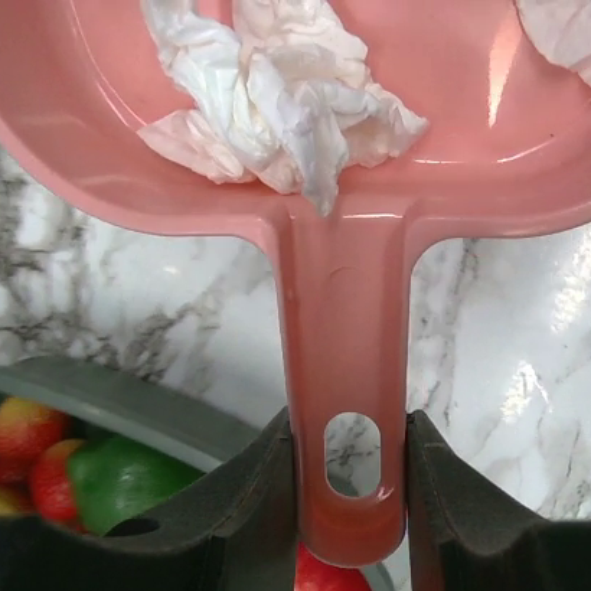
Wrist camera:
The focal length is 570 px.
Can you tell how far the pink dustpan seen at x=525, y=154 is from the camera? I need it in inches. Approximately 5 in.
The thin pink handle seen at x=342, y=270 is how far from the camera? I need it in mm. Roughly 112 mm from the viewpoint.
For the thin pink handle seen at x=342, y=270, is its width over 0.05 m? No
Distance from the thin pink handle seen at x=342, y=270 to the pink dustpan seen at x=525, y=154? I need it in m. roughly 0.05 m
